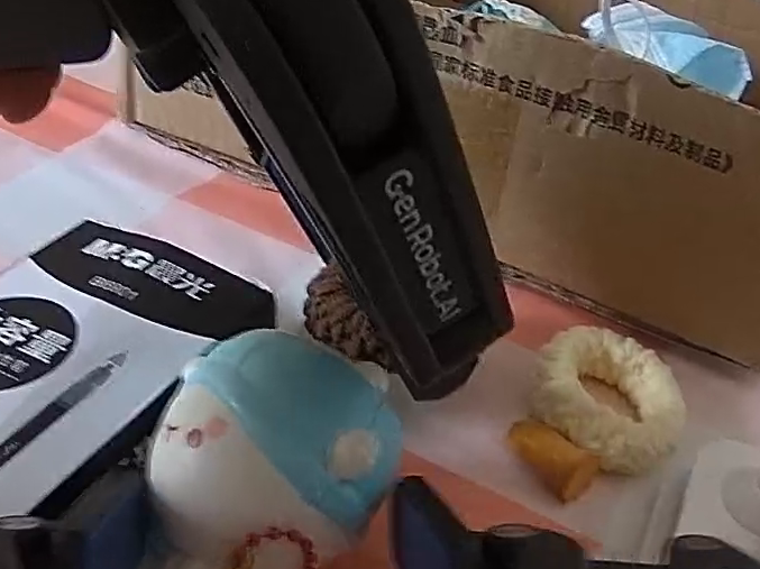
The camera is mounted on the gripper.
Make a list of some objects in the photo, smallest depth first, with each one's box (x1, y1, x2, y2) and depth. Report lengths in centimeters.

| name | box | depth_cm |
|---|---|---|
| cream ring-shaped snack | [532, 328, 687, 475] | 19.2 |
| brown pine cone | [304, 266, 395, 370] | 20.2 |

